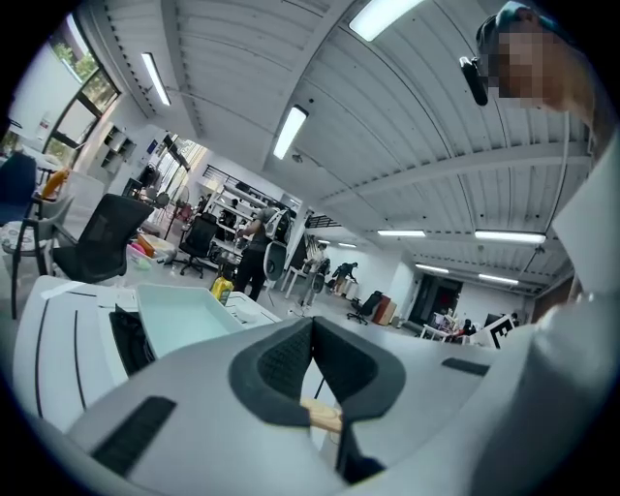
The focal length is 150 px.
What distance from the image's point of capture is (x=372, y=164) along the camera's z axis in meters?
2.073

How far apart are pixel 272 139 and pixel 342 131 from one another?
115.9 cm

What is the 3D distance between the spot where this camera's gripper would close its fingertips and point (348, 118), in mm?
2226

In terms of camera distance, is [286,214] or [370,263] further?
[370,263]

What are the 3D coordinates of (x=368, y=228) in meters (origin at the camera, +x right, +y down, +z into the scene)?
(1.887, -0.633, 4.527)

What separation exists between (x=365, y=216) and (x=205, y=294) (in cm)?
411.9

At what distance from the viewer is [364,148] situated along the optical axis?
6.059 ft

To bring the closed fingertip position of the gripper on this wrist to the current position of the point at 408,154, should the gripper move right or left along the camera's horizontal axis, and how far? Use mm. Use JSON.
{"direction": "right", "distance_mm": 1316}

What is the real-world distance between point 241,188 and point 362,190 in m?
2.597

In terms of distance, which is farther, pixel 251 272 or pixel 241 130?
pixel 241 130

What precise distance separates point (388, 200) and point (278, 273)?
102.65 inches

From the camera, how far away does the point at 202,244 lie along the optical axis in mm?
2316

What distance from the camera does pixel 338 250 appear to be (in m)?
5.629

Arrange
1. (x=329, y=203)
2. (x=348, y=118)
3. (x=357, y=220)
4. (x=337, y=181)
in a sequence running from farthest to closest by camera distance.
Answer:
1. (x=357, y=220)
2. (x=329, y=203)
3. (x=337, y=181)
4. (x=348, y=118)

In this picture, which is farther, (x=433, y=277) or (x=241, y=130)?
(x=433, y=277)

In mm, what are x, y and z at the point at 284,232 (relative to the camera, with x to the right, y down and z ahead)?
(-285, -163, 1597)

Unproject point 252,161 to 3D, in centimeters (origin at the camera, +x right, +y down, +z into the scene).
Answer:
(-145.9, -218.7, 325.2)

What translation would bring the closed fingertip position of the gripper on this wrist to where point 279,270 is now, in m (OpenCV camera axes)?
(-0.356, 0.209, 1.522)

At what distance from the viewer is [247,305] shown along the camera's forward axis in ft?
1.708

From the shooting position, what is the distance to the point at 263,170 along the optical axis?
3.439m

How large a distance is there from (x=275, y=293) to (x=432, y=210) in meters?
3.822

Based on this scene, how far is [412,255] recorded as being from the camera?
4.539m

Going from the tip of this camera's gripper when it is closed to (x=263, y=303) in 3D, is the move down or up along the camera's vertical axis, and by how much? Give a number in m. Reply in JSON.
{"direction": "down", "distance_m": 0.983}

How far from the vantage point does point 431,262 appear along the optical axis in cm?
411.7

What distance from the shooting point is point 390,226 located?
12.120 feet

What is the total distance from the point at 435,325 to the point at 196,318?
4.036 meters

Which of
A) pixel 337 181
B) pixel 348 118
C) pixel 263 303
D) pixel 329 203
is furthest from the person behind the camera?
pixel 329 203
